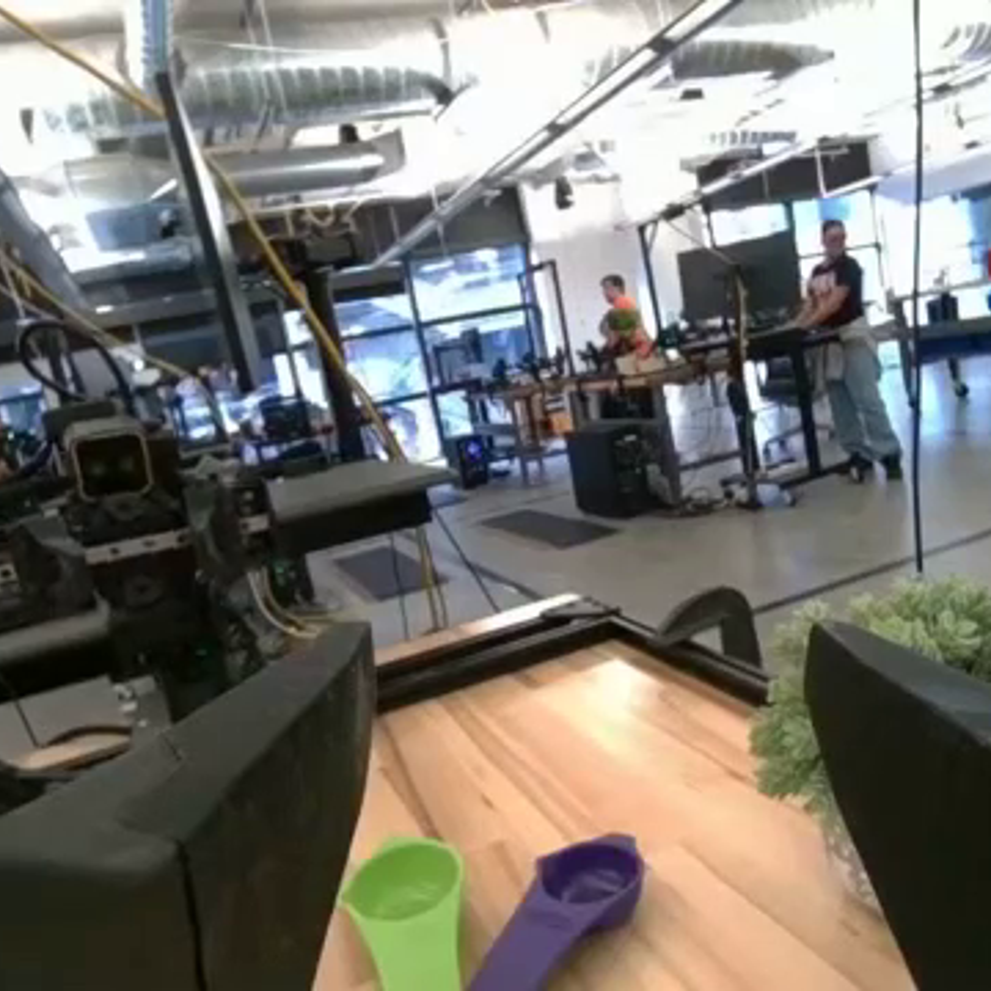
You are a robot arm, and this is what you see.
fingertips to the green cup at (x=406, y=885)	41 centimeters
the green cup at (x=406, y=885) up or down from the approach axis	down
